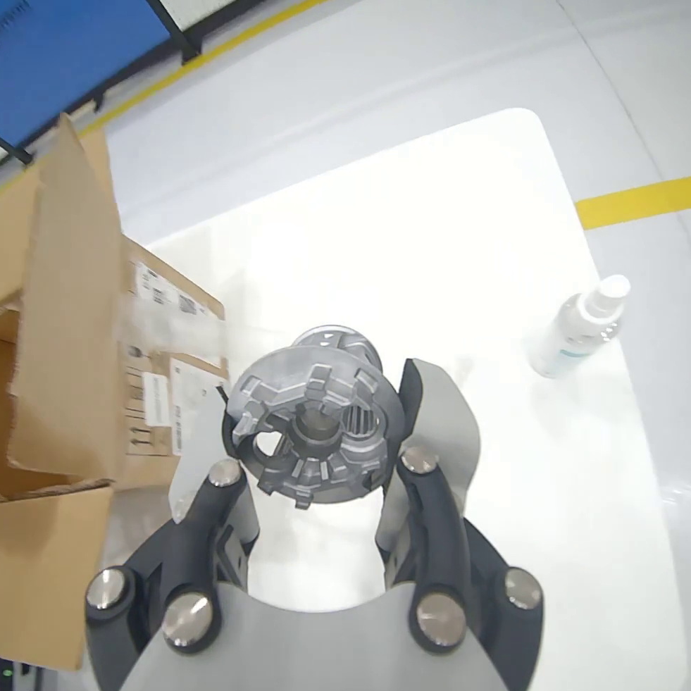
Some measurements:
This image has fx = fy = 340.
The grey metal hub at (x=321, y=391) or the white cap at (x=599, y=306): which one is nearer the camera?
grey metal hub

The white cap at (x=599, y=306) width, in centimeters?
3.1

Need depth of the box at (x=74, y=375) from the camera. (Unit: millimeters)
231

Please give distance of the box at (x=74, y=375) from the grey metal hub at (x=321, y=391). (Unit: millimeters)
218

